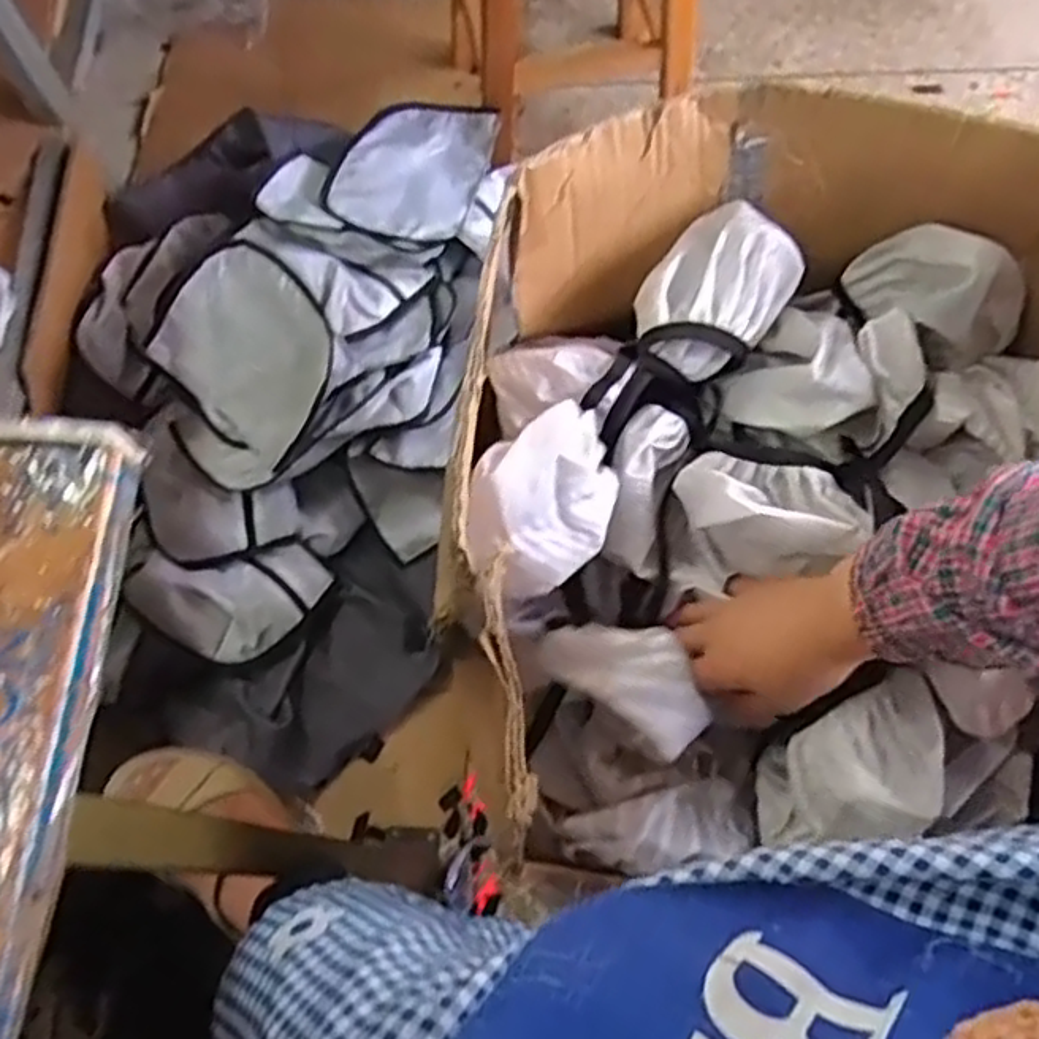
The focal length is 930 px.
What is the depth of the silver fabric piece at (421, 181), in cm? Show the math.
Opposite edges: (336, 168), (490, 167)
Real size ~ 17.6 cm
Size in pixels = sqrt((490 - 336)**2 + (168 - 167)**2) = 154 px
Distance = focal length * real size / size in pixels = 930 * 17.6 / 154 = 106.3 cm
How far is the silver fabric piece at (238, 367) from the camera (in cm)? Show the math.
Opposite edges: (294, 279), (184, 449)
Real size ~ 20.6 cm
Size in pixels = sqrt((294 - 184)**2 + (449 - 279)**2) = 202 px
Distance = focal length * real size / size in pixels = 930 * 20.6 / 202 = 94.8 cm
